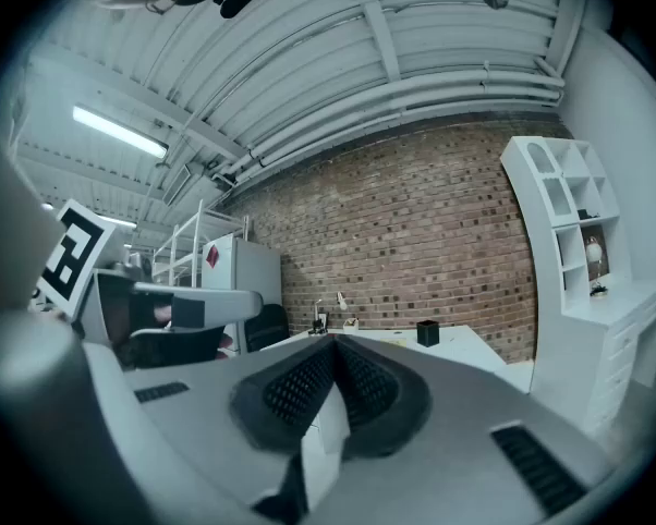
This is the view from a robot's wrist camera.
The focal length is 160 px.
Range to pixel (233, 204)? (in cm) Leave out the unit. 224.0
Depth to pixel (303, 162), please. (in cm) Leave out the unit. 167.5
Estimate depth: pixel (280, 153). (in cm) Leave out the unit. 149.1
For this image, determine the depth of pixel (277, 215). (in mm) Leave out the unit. 1748
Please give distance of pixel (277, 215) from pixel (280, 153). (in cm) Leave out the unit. 67.0
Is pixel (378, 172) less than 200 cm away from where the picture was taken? Yes
